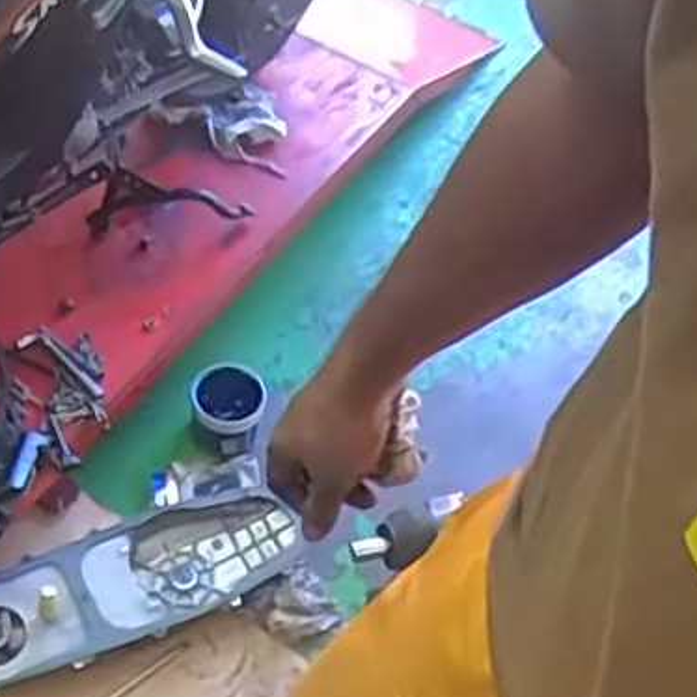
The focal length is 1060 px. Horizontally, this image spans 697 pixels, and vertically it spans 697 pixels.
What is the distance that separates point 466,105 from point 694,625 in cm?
185.1

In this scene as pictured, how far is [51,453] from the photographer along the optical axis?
4.337 ft

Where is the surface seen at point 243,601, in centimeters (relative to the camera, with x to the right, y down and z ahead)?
(-14.0, 33.2, 138.0)

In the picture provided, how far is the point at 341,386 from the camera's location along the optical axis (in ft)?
2.069

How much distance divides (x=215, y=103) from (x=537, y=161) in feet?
4.246

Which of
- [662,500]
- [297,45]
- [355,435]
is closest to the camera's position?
[662,500]

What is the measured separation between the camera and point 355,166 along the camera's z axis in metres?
1.818

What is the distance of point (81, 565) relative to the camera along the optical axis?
1360 mm

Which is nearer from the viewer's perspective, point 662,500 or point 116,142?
point 662,500

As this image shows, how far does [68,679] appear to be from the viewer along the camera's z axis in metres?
1.302

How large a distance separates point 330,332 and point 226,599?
0.529m

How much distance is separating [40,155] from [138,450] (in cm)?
48.3

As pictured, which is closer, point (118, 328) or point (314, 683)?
point (314, 683)

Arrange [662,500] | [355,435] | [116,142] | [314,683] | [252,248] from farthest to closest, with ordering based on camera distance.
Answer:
[252,248]
[116,142]
[314,683]
[355,435]
[662,500]

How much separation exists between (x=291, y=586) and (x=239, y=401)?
0.329 m

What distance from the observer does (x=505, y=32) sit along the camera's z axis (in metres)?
2.196

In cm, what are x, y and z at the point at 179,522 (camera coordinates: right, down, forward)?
(-23.3, 24.0, 143.8)

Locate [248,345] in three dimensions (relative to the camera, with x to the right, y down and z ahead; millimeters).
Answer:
(-161, -4, 1688)

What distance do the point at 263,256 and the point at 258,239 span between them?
27 mm

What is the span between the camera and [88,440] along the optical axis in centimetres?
141.3

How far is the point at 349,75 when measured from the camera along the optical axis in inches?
72.79

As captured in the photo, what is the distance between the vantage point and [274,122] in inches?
68.27
